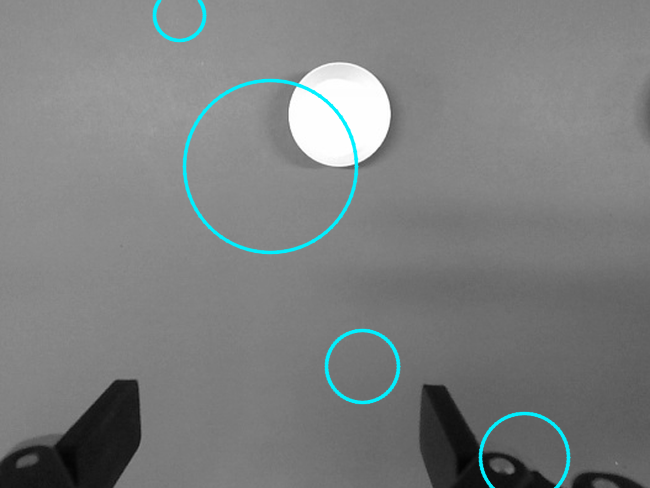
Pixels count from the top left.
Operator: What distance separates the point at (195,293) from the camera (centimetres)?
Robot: Approximately 64.4 centimetres.
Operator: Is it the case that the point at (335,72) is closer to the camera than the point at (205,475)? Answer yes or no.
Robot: yes
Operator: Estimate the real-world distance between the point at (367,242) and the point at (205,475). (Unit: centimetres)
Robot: Looks like 41.4 centimetres.
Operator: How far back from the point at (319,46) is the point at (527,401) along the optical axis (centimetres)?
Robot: 9.5 centimetres, approximately.
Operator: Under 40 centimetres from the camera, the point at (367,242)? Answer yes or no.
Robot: no
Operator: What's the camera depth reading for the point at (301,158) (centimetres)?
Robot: Roughly 61.5 centimetres.
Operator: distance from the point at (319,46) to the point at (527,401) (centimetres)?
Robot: Just about 56.1 centimetres.
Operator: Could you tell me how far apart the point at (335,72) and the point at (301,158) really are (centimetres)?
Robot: Around 11.4 centimetres, point to point.
